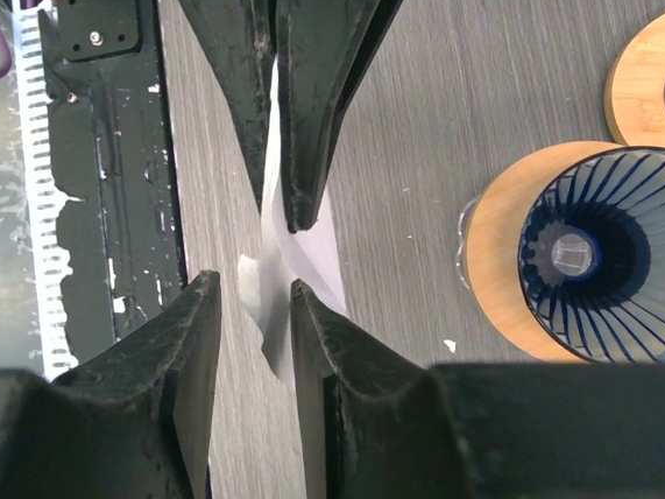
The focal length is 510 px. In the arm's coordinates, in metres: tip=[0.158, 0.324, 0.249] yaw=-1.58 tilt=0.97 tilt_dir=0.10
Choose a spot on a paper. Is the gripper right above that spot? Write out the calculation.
Paper: at (299, 257)
Spot straight below the gripper: (309, 274)
Offset right in the picture ≈ 0.015 m
Offset up in the picture ≈ 0.009 m
Picture right, in the arm's axes = (cos(yaw), sin(yaw)) = (cos(-1.58), sin(-1.58)) = (-0.009, -1.000)
Picture up, in the arm's axes = (-sin(yaw), cos(yaw)) = (1.000, -0.009)
Move = offset right × picture right + offset up × picture up = 0.015 × (-0.009, -1.000) + 0.009 × (1.000, -0.009) = (0.009, -0.015) m
New position = tip + move = (0.158, 0.324) + (0.009, -0.015) = (0.167, 0.309) m
Distance to move = √(0.009² + (-0.015)²) = 0.017 m
Lined up (within 0.02 m)? 0.017 < 0.02, so yes
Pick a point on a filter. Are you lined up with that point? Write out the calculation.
Filter: at (642, 251)
Spot straight below the gripper: (309, 274)
Offset right in the picture ≈ 0.177 m
Offset up in the picture ≈ 0.014 m
Picture right, in the arm's axes = (cos(yaw), sin(yaw)) = (cos(-1.58), sin(-1.58)) = (-0.009, -1.000)
Picture up, in the arm's axes = (-sin(yaw), cos(yaw)) = (1.000, -0.009)
Move = offset right × picture right + offset up × picture up = 0.177 × (-0.009, -1.000) + 0.014 × (1.000, -0.009) = (0.012, -0.177) m
New position = tip + move = (0.158, 0.324) + (0.012, -0.177) = (0.170, 0.147) m
Distance to move = √(0.012² + (-0.177)²) = 0.177 m
Lined up (within 0.02 m)? 0.177 ≥ 0.02, so no
